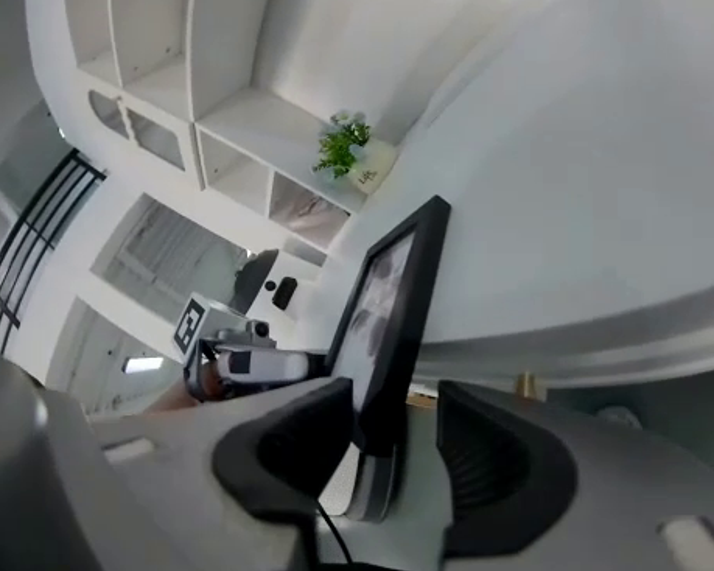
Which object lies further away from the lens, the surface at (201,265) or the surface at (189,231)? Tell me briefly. Farther: the surface at (201,265)
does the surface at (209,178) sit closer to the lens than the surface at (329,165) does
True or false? False
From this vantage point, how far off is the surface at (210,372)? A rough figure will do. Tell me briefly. 22 centimeters.
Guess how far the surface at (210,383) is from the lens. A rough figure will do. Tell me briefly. Maybe 21 centimeters.
